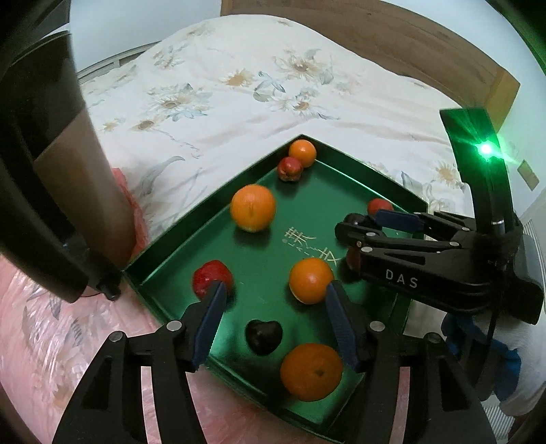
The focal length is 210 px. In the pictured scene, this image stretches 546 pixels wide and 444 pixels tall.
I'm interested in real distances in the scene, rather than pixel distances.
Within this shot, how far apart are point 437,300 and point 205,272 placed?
153 mm

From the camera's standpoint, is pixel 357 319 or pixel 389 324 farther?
pixel 389 324

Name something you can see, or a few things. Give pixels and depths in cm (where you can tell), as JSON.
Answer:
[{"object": "green tray", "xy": [191, 235], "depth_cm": 20.2}, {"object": "large orange", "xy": [252, 207], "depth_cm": 18.4}, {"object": "brown band", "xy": [68, 170]}, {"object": "dark plum", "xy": [263, 336], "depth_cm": 13.5}, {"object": "floral bedspread", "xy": [238, 85], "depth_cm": 43.0}]

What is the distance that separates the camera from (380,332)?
69 mm

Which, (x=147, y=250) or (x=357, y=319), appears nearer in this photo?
(x=357, y=319)

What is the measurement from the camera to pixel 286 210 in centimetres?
23.7

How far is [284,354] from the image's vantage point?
0.486 ft

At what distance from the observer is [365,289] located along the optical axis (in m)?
0.188

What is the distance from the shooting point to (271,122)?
0.341m

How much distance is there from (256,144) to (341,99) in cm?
30.6

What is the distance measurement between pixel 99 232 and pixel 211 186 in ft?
0.464

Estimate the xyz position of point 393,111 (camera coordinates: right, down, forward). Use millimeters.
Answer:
(305, -303, 406)

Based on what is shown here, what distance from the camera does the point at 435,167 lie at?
32.9 cm

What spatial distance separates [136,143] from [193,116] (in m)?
0.120

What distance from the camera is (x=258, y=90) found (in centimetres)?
41.9

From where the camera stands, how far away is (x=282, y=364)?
0.124 m

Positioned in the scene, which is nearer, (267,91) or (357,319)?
(357,319)

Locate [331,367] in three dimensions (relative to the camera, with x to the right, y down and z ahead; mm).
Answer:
(37, 88, 111)
